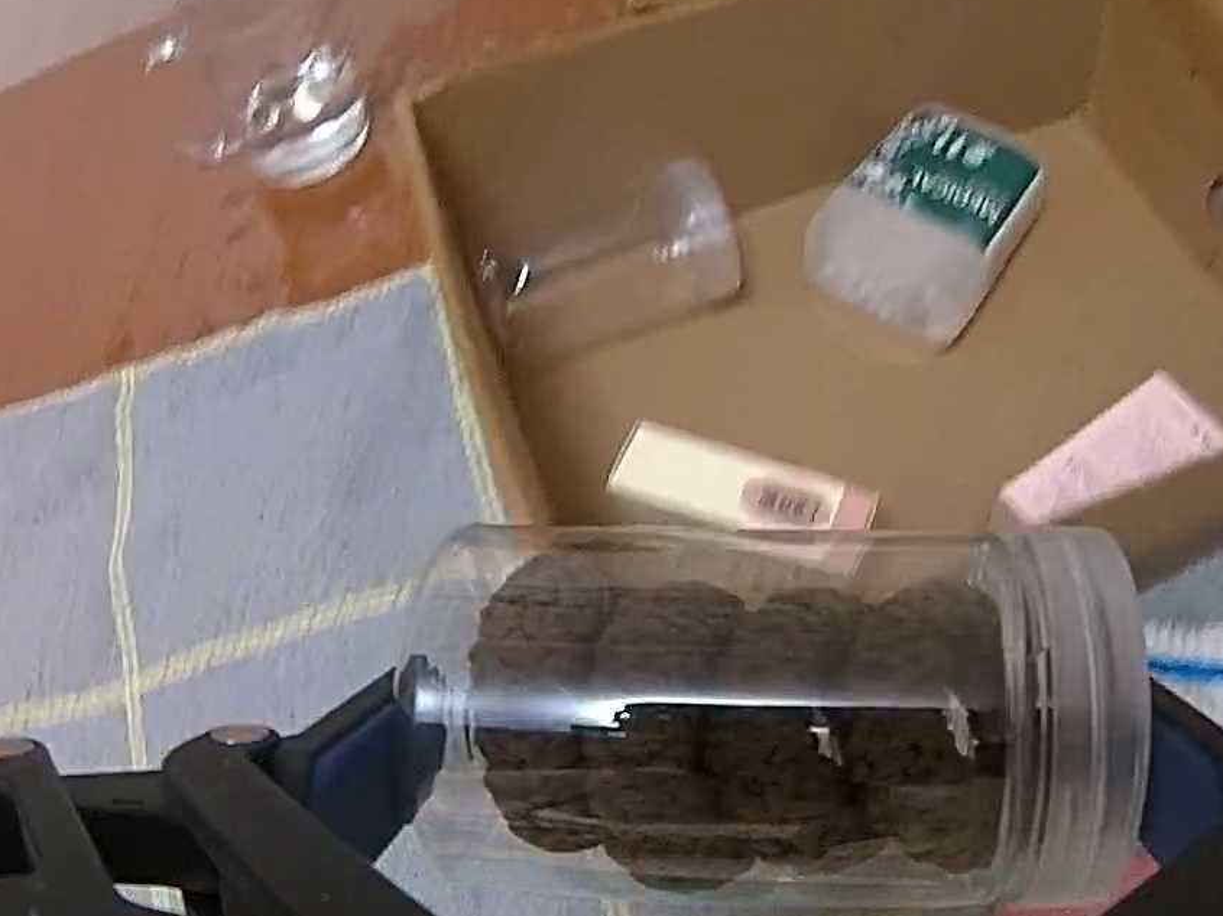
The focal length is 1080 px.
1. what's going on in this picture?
a gripper is holding a clear jar of dark brown round things beside a cardboard box with a few items in it, on a table partly covered by a checked cloth.
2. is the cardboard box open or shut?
open
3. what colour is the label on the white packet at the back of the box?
green
4. Along the viewing direction, how far away is the green-labelled packet @ (936, 202) (centimeters)? Round it. Return JSON.
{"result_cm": 38}
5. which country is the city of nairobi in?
nairobi is in kenya.
6. open gripper how much for the green-labelled packet @ (936, 202) (centimeters)? Round it. Return JSON.
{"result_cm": 7}
